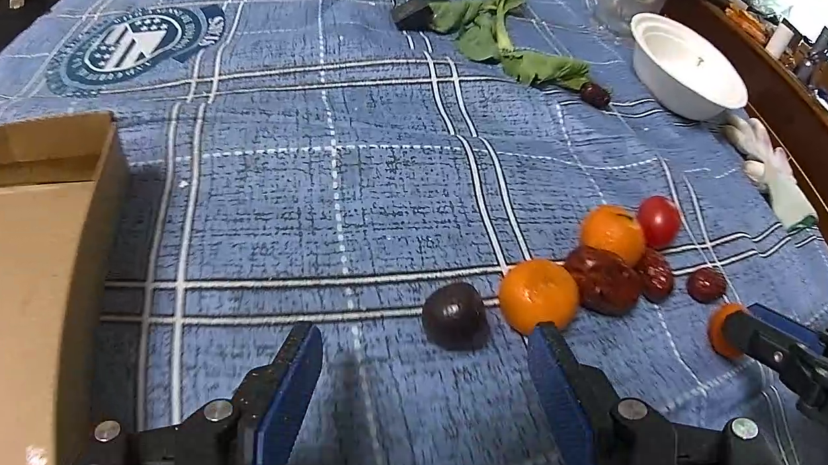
After turning the printed photo 180 degrees, which side of the dark round fruit at (452, 315) is the dark wrinkled fruit at (610, 285) on, right or left?
left
If the dark wrinkled fruit at (610, 285) slid into the dark round fruit at (452, 315), which way would the dark round fruit at (452, 315) get knocked from the camera's view, left or right?
left
